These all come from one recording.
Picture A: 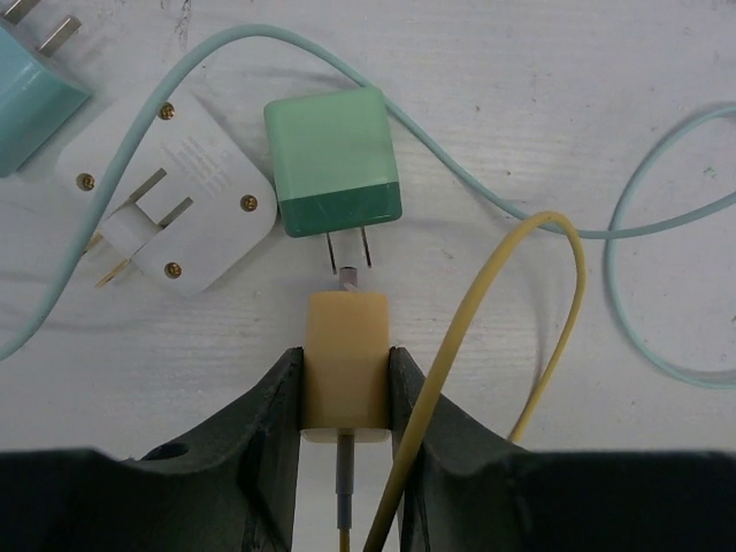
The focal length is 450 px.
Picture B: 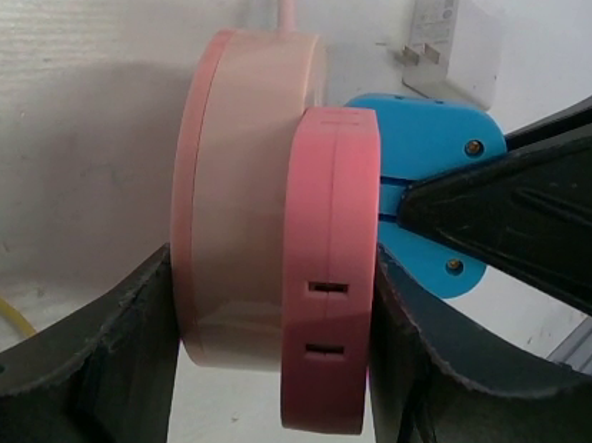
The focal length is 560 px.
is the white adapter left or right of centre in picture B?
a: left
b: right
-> b
